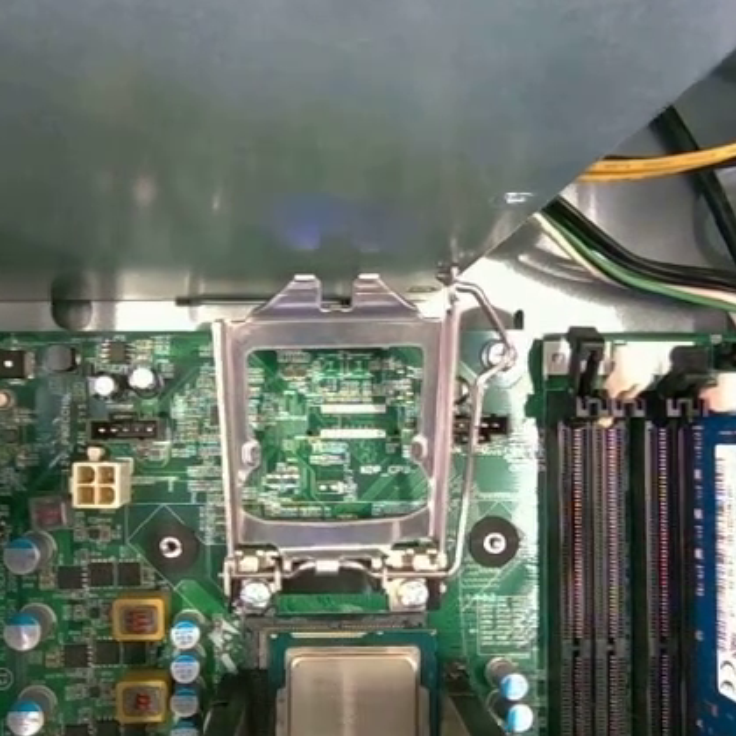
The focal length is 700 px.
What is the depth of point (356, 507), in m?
0.16
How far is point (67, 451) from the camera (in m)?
0.16
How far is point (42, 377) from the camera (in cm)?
16.0
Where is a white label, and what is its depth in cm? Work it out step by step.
Position in the image: (731, 456)
Edge pixels: (731, 445), (734, 701)
Apparent span = sqrt((734 - 731)**2 + (701 - 445)**2) = 256 px
Actual span ~ 5.4 cm
Depth = focal length * actual span / apparent span = 700 * 5.4 / 256 = 14.8 cm
